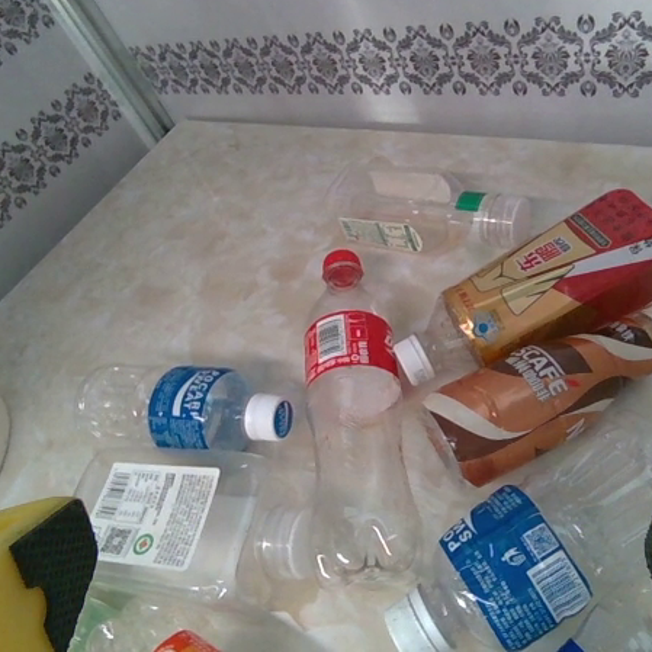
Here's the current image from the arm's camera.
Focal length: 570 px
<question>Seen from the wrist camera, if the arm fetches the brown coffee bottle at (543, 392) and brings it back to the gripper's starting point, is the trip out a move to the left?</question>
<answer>no</answer>
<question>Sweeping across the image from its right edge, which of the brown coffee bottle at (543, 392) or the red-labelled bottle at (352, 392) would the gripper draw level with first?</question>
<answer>the brown coffee bottle</answer>
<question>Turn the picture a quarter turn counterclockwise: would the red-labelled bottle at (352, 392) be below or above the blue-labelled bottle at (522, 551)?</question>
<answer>below</answer>
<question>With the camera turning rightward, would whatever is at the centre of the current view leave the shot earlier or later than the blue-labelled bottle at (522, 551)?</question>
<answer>earlier</answer>
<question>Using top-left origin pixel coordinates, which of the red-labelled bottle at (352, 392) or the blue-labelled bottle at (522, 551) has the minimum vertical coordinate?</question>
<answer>the red-labelled bottle</answer>
